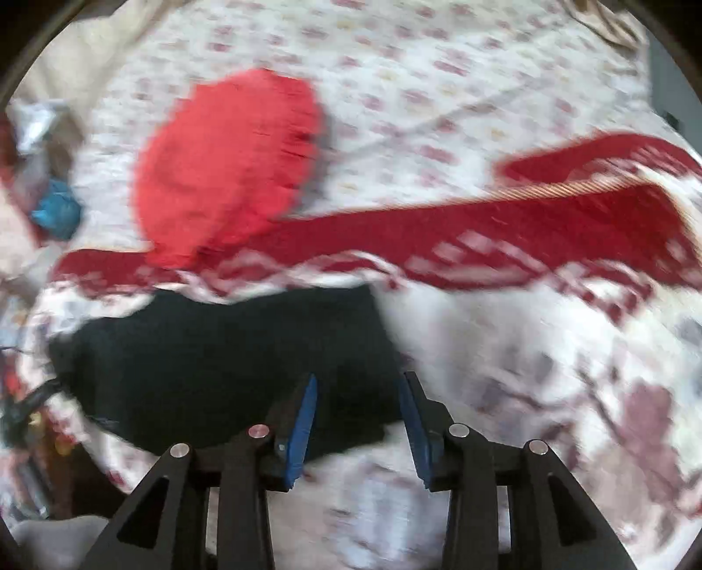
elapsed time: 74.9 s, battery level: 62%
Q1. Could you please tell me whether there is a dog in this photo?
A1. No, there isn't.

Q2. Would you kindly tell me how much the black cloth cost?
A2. The photo can't tell me its price.

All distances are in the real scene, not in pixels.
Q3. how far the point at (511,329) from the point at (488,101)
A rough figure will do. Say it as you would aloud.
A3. thirty-six centimetres

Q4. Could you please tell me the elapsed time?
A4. 74.9 s

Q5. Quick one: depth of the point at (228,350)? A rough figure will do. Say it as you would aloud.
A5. twenty-two centimetres

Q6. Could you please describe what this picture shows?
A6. A two-fingered gripper is above a piece of black cloth lying on floral fabric with a dark red band, with a round red ruffled item nearby.

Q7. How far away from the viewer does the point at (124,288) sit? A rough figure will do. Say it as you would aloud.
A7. thirty-seven centimetres

